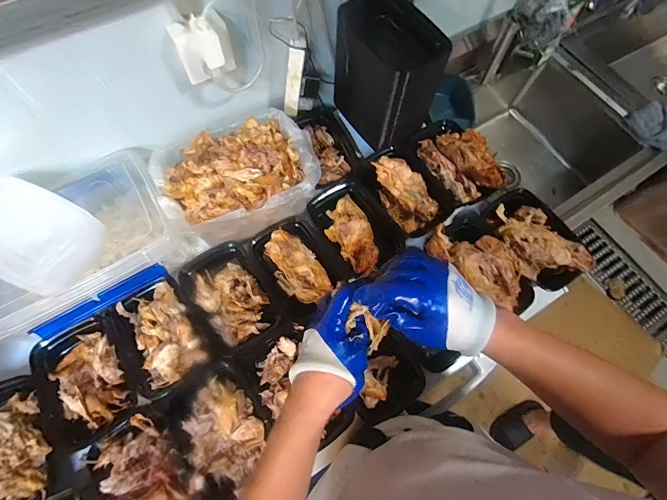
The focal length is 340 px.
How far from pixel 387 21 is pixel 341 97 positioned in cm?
17.6

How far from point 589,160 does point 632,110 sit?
186mm

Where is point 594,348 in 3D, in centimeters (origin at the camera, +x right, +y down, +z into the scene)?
(134.4, 50.7, 176.0)

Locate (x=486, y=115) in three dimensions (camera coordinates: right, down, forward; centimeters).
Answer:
(65.8, -58.0, 147.5)

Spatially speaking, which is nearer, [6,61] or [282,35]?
[6,61]

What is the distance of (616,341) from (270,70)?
2080 mm

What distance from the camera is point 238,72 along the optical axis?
689 millimetres

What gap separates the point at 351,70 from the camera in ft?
2.278

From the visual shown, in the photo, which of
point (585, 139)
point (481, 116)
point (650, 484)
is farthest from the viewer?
point (481, 116)

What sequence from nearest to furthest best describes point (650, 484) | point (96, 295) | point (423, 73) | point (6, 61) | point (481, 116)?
1. point (650, 484)
2. point (6, 61)
3. point (96, 295)
4. point (423, 73)
5. point (481, 116)

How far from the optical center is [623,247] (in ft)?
7.283

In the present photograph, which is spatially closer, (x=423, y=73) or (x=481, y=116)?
(x=423, y=73)

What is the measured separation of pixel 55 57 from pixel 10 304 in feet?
1.440

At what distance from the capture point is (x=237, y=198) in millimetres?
609

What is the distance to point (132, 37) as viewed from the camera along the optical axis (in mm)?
545

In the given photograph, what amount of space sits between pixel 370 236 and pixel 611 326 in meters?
1.801

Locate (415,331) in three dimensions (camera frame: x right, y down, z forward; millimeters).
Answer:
(90, 90, 377)

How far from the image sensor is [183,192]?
2.020ft

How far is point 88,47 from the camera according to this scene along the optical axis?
526mm

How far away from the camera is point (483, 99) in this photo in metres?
1.436

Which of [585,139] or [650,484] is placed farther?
[585,139]

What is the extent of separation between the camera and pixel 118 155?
2.271ft

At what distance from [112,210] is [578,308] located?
2.090m
